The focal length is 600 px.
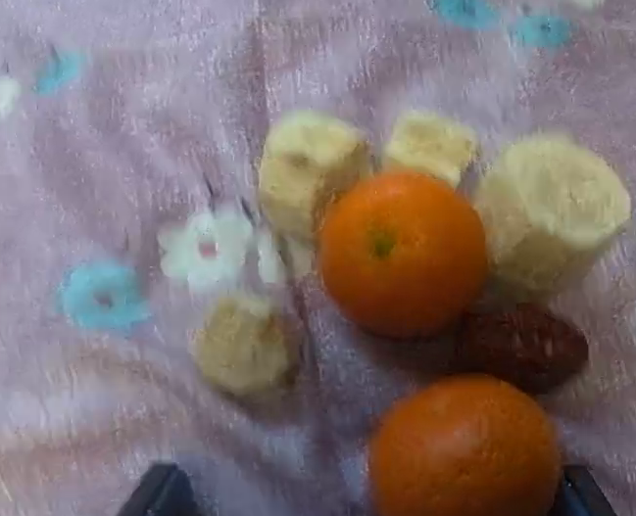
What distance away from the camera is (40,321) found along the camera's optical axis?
0.138 metres

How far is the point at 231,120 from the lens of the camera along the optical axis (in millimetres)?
168

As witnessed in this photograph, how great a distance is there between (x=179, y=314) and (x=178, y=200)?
3.3cm

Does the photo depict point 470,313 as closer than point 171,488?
No

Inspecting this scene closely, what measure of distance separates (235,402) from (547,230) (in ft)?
0.243

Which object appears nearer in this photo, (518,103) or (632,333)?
(632,333)

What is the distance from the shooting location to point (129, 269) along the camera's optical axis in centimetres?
14.4

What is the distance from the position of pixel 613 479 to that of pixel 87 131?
0.170 meters

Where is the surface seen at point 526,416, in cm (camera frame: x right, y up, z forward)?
(3.5, -2.7, 9.6)

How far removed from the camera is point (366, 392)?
0.127 meters

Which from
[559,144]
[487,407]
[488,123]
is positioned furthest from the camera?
[488,123]

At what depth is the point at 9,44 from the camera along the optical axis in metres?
0.202

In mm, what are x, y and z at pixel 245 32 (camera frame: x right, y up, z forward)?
(-25, 75, 190)

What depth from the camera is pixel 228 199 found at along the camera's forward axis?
0.506ft

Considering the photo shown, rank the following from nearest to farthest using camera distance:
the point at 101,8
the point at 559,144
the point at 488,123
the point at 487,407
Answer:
the point at 487,407 → the point at 559,144 → the point at 488,123 → the point at 101,8

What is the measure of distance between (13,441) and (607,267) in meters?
0.153

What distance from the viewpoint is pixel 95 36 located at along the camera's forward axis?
0.198m

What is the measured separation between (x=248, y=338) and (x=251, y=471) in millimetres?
28

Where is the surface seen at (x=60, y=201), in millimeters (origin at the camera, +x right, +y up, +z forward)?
(-72, 17, 158)

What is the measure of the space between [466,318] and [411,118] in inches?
1.93

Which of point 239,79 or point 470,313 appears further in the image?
point 239,79

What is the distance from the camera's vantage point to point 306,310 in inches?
5.40

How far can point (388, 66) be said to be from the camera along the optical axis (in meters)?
0.180
